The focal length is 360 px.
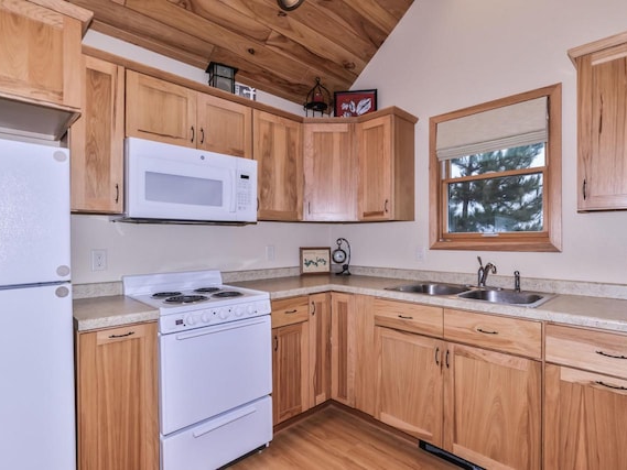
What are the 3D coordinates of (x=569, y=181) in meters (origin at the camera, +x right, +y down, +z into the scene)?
(1.49, -0.31, 2.03)

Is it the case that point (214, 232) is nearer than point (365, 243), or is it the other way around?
point (214, 232)

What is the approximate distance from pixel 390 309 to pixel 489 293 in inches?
25.6

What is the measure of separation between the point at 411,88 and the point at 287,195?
1.31m

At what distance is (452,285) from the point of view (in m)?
2.47

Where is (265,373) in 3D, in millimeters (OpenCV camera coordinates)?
(-282, 815, 2110)

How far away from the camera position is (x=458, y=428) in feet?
6.21

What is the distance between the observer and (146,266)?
231 centimetres

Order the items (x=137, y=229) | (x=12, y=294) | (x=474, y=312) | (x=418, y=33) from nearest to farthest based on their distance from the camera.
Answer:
(x=12, y=294) → (x=474, y=312) → (x=137, y=229) → (x=418, y=33)

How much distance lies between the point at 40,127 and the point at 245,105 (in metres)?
1.15

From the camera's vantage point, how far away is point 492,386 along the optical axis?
69.4 inches

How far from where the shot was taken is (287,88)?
3.03 meters

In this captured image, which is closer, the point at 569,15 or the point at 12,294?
the point at 12,294

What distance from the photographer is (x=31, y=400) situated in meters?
1.36

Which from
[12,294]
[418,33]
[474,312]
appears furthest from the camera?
[418,33]

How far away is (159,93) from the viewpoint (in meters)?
2.07

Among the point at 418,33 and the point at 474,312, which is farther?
the point at 418,33

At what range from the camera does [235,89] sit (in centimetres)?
252

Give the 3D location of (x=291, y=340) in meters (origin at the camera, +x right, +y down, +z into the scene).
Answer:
(-0.14, 0.69, 2.32)

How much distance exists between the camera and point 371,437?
7.47 feet

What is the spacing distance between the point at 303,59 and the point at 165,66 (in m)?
1.04

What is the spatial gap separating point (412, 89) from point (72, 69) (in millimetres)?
2241

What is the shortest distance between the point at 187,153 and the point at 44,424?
1.41m
